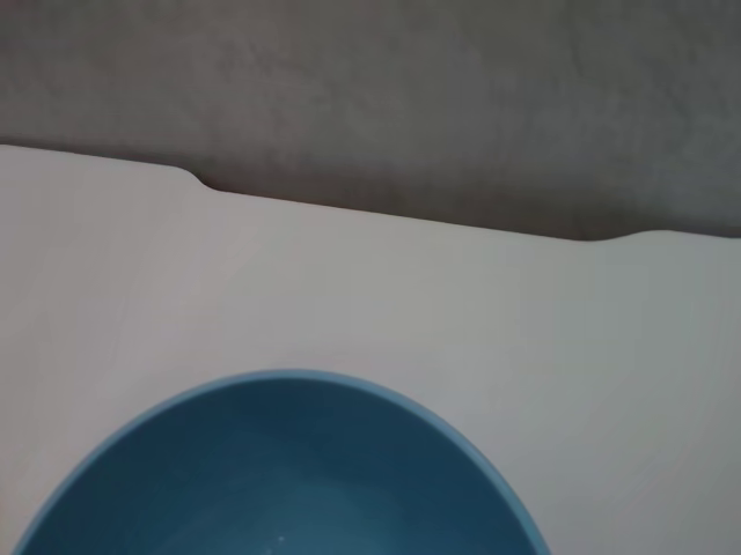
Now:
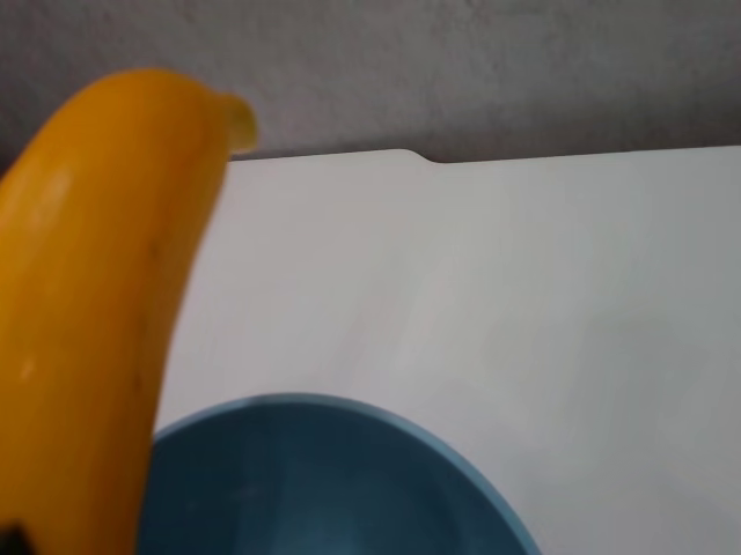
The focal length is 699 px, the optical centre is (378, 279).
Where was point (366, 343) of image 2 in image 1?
[102, 350]
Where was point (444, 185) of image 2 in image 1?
[213, 210]
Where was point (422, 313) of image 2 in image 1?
[164, 328]
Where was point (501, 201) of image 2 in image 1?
[262, 236]
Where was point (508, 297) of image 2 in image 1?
[247, 324]
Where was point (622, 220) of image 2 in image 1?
[356, 271]
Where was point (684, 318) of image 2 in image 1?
[382, 363]
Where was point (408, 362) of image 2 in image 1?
[139, 373]
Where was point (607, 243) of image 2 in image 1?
[339, 289]
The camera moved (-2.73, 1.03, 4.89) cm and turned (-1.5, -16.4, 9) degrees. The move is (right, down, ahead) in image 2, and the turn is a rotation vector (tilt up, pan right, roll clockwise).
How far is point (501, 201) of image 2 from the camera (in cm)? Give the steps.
Match in image 1: (262, 236)
Lens distortion: small
With the camera's turn undone = (262, 236) rotated by (1.5, 16.4, -9) degrees = (456, 221)
Shift in x = 456 - 501 = -45 px
Pixels from centre = 456 - 378 = 78 px
Depth = (focal length * move right - pixels from centre * move ahead) / shift = (699 * (-2.73) - 78 * 4.89) / (-45) = (-1908.27 - 381.42) / (-45) = -2289.69 / (-45) = 50.9 cm
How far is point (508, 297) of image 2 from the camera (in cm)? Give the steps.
Match in image 1: (247, 324)
Lens distortion: small
With the camera's turn undone = (247, 324) rotated by (1.5, 16.4, -9) degrees = (455, 309)
Shift in x = 455 - 508 = -53 px
Pixels from centre = 455 - 378 = 77 px
Depth = (focal length * move right - pixels from centre * move ahead) / shift = (699 * (-2.73) - 77 * 4.89) / (-53) = (-1908.27 - 376.53) / (-53) = -2284.8 / (-53) = 43.1 cm
